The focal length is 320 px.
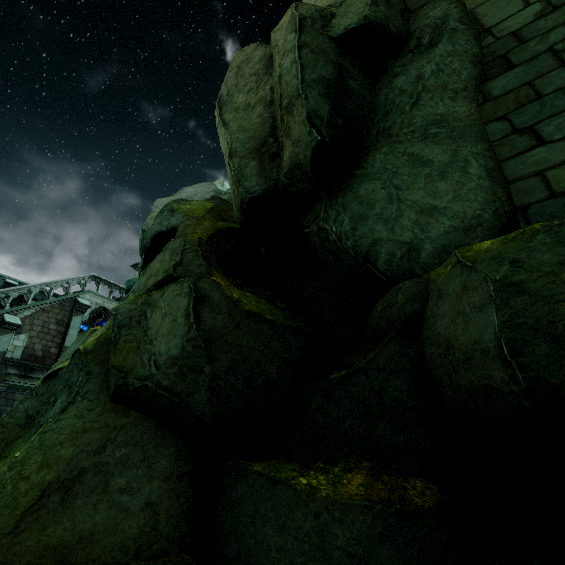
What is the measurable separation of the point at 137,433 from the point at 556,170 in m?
6.94

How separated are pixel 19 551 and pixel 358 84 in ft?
28.6

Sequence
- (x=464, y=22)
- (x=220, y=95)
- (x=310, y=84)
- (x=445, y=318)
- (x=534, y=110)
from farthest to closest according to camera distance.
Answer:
1. (x=220, y=95)
2. (x=464, y=22)
3. (x=310, y=84)
4. (x=534, y=110)
5. (x=445, y=318)

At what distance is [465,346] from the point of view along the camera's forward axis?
105 inches

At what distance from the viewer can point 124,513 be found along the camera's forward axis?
409 centimetres

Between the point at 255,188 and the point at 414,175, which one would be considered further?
the point at 255,188

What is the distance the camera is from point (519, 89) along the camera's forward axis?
5.12 m

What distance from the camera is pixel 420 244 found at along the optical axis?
179 inches

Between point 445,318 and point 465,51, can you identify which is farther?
point 465,51

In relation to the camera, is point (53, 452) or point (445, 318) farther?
point (53, 452)

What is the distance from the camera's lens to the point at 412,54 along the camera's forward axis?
6.54 metres

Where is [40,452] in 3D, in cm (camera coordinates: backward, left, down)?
(-450, 344, 241)

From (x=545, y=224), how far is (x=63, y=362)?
8029mm

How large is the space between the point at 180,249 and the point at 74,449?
378cm

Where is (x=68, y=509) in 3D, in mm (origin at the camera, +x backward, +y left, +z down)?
(-4029, 2716, 2871)

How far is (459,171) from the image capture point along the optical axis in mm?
4869

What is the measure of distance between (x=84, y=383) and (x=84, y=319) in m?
17.9

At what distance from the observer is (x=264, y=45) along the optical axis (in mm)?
8070

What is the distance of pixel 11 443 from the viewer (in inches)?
224

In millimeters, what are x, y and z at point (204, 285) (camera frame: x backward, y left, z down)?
(-5255, 1291, 44)

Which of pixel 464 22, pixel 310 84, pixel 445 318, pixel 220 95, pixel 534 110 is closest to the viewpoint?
pixel 445 318

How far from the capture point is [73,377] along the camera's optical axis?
5.74 m

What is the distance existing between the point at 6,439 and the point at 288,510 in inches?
222
